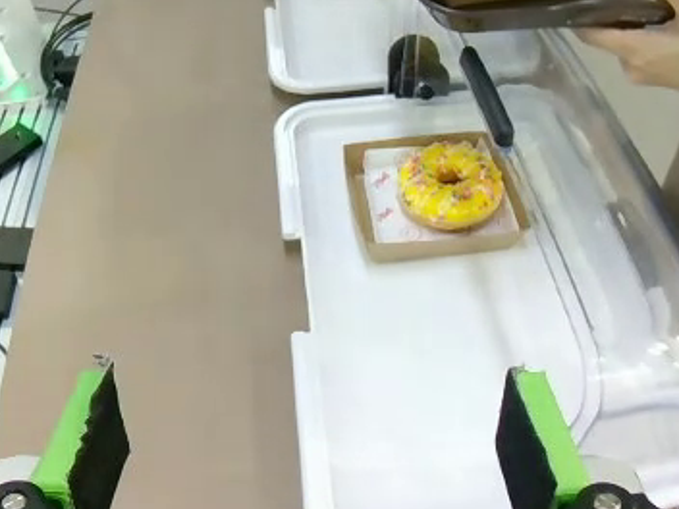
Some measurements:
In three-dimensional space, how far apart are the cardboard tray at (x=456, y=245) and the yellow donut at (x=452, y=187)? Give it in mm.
54

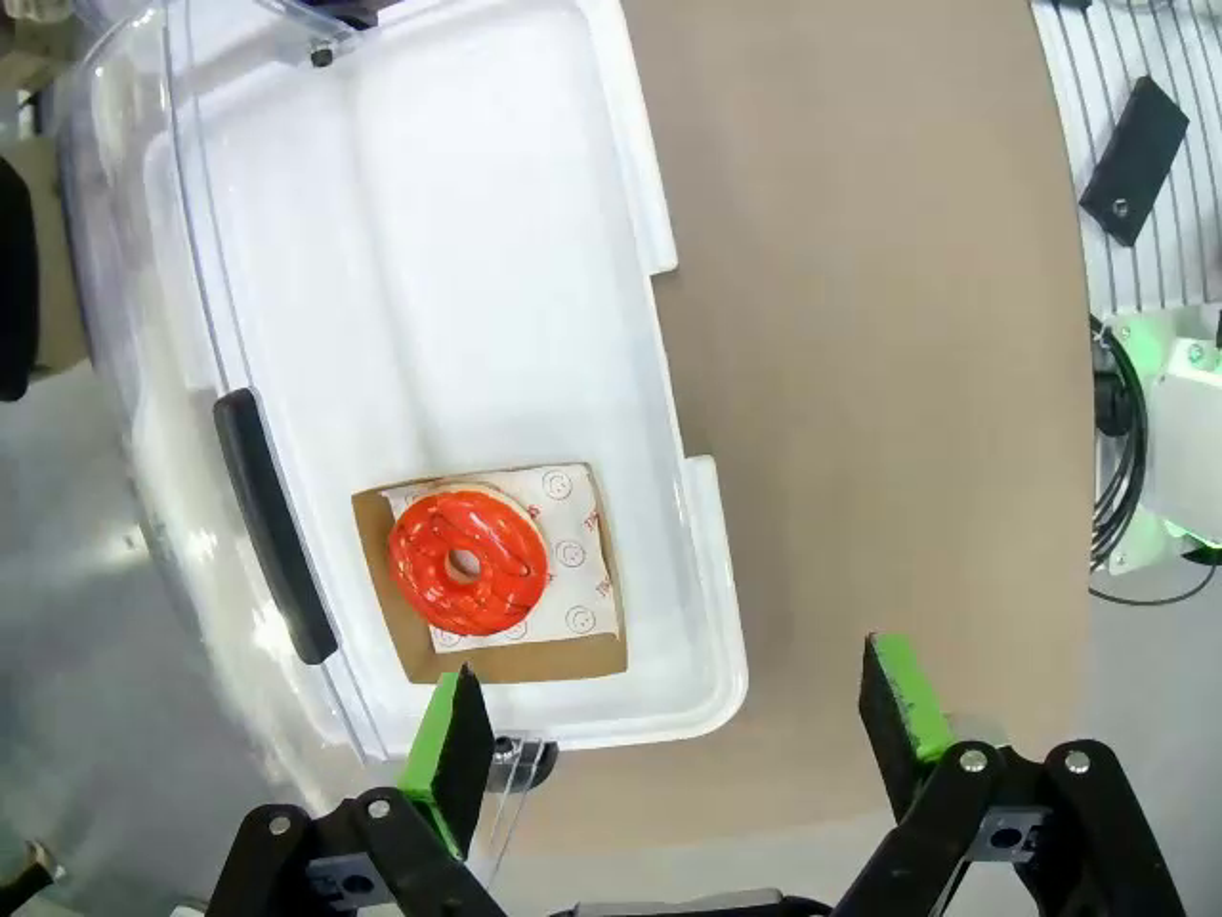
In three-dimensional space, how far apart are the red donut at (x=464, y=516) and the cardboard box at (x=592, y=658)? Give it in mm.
114

